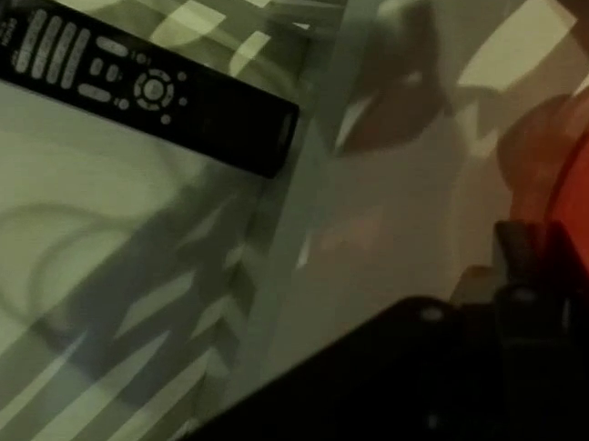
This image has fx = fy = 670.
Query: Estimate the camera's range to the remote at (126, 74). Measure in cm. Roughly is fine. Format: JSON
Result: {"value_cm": 43}
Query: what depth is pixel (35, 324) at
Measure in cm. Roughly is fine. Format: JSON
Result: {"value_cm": 47}
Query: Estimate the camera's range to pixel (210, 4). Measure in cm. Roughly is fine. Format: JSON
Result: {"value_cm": 47}
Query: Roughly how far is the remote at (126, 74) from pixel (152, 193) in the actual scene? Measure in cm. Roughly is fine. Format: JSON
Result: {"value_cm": 10}
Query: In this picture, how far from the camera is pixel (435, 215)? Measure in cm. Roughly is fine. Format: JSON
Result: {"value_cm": 20}
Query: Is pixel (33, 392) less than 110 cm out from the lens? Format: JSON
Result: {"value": true}
